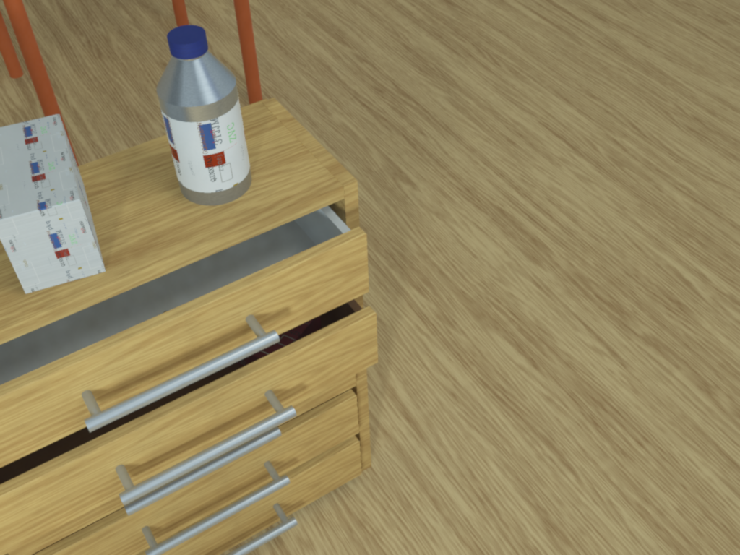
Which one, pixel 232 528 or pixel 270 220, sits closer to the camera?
pixel 270 220

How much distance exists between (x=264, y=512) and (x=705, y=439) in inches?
22.92

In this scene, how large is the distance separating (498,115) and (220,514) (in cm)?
102.4

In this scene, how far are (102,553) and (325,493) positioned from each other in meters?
0.284

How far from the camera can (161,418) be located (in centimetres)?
71.1

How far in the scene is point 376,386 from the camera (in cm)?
118.3

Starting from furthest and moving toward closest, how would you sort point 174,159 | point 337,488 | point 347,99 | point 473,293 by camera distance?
point 347,99, point 473,293, point 337,488, point 174,159

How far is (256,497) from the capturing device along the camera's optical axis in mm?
898

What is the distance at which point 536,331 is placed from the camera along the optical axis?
1246 mm

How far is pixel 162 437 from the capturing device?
727 millimetres

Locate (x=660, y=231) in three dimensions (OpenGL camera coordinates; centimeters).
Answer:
(48.0, 7.6, -139.0)

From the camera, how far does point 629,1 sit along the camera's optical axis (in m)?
1.936

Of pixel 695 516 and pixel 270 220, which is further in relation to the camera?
pixel 695 516

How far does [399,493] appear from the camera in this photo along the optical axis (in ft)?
3.487

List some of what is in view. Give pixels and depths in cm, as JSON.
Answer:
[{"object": "bottle", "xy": [203, 121], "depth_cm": 67.5}]

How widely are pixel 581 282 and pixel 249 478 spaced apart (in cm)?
63.8

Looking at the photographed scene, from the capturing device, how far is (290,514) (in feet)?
3.377

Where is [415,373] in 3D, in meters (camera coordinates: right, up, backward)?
(0.065, -0.136, -1.197)
